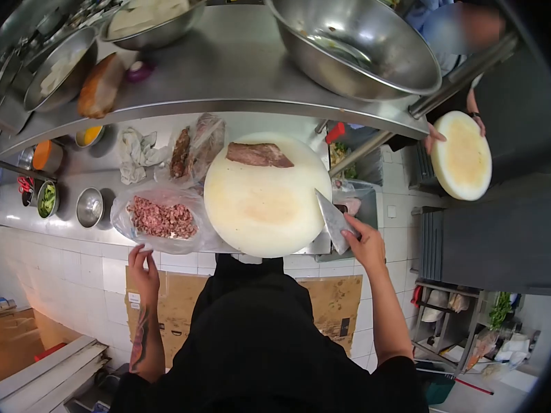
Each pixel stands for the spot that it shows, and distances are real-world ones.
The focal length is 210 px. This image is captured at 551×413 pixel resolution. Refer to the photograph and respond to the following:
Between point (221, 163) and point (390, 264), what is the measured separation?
5.514 ft

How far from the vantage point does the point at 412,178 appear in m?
1.56

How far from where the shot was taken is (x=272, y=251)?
0.57 m

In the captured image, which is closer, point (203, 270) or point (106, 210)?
point (106, 210)

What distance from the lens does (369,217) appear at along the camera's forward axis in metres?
1.03

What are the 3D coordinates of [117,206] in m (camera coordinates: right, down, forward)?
(-0.471, -0.004, 0.509)

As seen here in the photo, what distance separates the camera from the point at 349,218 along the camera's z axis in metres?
0.54

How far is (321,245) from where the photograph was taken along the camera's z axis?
2.738 ft

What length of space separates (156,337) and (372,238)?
1.987 ft

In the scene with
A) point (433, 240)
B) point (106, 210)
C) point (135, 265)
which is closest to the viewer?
point (135, 265)

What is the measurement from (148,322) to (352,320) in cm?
150.3

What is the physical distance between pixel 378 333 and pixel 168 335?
4.902 ft

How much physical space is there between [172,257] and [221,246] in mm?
991

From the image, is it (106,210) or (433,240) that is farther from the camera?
(433,240)

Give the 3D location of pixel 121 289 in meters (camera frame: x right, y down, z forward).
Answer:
(-1.171, 0.641, 1.221)

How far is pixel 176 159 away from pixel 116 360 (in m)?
1.78

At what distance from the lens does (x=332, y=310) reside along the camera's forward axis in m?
1.44

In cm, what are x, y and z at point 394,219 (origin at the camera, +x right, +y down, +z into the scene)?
(103.0, 10.7, 163.3)

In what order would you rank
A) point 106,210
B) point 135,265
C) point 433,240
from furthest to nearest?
1. point 433,240
2. point 106,210
3. point 135,265

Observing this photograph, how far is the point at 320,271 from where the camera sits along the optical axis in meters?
1.51

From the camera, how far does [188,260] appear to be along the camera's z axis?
1378mm

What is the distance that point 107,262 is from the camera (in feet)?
3.96

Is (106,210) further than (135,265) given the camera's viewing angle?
Yes
